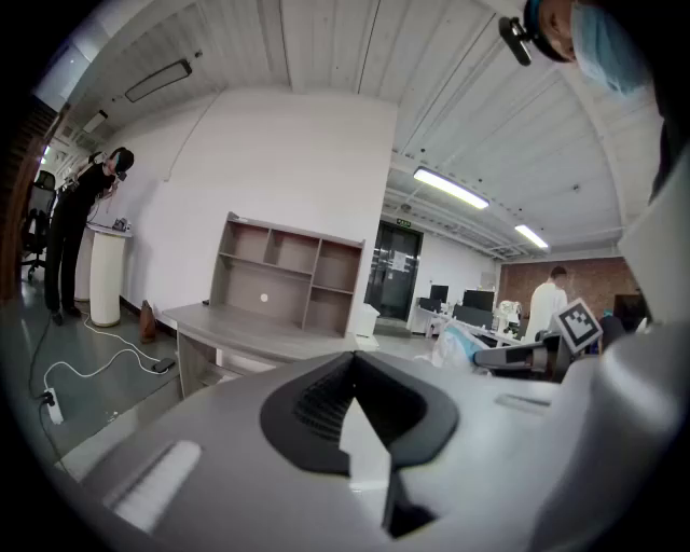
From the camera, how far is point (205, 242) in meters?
0.93

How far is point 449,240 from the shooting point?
12.486ft

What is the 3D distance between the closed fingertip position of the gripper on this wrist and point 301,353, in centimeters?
62.7

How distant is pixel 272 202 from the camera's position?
996mm

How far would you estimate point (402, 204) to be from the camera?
2742 mm

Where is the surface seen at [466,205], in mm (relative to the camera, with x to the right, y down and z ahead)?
(2195, -1270, 2481)

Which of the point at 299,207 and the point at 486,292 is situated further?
the point at 486,292

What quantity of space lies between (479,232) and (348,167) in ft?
11.67

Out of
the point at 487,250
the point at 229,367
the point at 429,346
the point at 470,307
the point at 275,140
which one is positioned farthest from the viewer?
the point at 487,250

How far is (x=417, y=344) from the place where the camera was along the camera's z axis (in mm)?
3107

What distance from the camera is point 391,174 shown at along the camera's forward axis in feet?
7.54

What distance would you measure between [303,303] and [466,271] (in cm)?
451.1

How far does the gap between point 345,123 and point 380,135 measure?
1.009ft

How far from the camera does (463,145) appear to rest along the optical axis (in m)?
1.37

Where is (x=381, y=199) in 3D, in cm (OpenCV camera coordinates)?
(24.2, -53.1, 109.2)

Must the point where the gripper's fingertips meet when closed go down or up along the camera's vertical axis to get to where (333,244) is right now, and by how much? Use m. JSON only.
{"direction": "up", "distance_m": 0.238}

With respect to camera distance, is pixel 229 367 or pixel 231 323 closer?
pixel 231 323

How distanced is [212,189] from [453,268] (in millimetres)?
4760

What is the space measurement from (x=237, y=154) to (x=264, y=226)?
0.77 meters

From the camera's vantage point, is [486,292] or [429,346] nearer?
[486,292]

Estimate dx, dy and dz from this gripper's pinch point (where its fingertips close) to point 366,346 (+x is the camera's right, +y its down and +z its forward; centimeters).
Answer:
(15.6, 58.2, 123.5)

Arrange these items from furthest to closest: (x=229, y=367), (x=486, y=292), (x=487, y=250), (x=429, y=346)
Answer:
(x=487, y=250) > (x=429, y=346) > (x=486, y=292) > (x=229, y=367)

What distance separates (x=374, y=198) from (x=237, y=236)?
0.98 metres

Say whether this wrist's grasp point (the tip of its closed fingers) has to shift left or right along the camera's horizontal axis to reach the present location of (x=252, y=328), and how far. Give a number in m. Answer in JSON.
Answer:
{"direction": "left", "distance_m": 0.483}

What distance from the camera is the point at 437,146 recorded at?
1556mm

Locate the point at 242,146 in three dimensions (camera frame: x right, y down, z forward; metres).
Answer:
(-0.842, -1.027, 0.966)

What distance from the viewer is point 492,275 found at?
3.88 m
